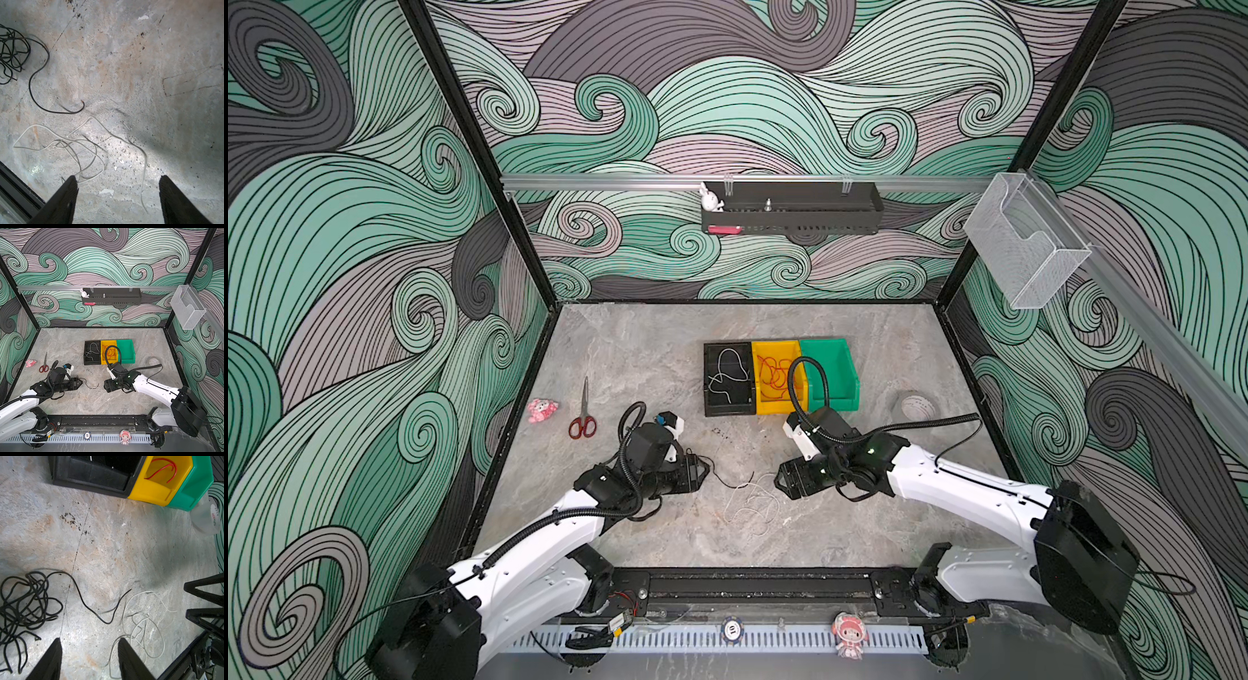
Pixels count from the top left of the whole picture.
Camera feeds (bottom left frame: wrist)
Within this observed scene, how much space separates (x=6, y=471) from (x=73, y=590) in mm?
146

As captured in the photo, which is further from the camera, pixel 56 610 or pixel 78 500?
pixel 78 500

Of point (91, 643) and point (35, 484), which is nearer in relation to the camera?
point (35, 484)

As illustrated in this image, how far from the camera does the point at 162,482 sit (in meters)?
0.268

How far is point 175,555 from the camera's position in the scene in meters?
0.362

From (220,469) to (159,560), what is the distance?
1.922 ft

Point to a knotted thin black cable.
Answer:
[21, 607]

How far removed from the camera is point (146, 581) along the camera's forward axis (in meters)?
0.269

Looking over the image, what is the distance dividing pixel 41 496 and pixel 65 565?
8.4cm

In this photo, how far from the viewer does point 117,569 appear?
0.218 metres

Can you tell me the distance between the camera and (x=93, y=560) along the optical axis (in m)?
0.187

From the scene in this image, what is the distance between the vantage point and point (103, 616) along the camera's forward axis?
0.189 m

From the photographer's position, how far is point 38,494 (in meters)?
0.141

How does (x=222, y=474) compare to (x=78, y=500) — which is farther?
(x=222, y=474)

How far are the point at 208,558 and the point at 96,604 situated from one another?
513 mm

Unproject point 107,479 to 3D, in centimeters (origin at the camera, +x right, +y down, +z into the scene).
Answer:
(-0.8, -10.8, 16.7)

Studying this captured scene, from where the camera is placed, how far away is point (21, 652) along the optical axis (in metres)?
0.114

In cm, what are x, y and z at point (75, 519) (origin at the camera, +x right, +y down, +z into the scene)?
(-5.2, -6.3, 17.2)
